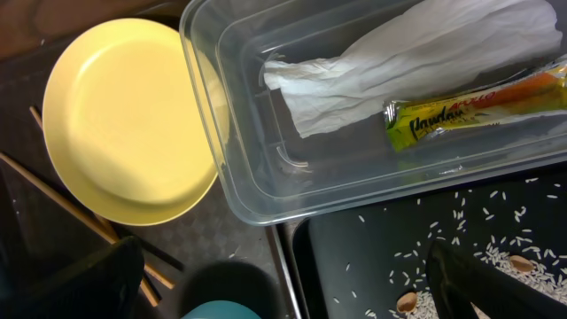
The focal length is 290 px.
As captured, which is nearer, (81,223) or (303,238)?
(303,238)

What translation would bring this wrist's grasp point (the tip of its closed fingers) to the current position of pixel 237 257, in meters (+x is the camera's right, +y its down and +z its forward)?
(-0.041, 0.060, 0.180)

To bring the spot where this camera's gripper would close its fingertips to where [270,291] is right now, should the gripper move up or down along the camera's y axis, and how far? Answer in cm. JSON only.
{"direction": "down", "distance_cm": 9.2}

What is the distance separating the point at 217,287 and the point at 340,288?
0.391 ft

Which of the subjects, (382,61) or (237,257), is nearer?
(382,61)

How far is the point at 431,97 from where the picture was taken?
8.72 inches

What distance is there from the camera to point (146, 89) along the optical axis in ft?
0.89

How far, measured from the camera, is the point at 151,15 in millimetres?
264

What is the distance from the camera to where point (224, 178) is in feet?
0.53

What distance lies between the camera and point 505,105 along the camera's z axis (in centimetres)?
20.1

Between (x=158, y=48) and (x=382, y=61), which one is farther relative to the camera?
(x=158, y=48)

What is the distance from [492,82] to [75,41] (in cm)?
35.0

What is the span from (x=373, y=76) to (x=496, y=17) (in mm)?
91

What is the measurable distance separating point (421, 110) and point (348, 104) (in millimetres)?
54

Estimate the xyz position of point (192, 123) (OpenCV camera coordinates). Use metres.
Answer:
(-0.082, -0.032, 0.267)

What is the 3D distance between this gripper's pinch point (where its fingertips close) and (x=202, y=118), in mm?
99

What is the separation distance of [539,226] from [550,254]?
0.98 inches

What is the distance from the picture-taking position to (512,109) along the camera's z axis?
19.8cm

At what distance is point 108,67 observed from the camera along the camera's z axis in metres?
0.27

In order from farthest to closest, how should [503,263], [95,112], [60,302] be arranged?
1. [95,112]
2. [503,263]
3. [60,302]

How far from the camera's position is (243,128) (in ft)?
0.78

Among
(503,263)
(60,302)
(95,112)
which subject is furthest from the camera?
(95,112)

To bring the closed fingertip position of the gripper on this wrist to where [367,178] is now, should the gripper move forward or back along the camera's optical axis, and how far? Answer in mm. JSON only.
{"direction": "forward", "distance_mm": 143}

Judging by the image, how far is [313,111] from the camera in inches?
9.29

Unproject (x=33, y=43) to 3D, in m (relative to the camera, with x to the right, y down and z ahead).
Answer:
(-0.252, -0.116, 0.290)

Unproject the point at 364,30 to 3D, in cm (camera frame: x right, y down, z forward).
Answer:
(6.9, -10.5, 23.7)

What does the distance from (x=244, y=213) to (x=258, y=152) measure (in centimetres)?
9.5
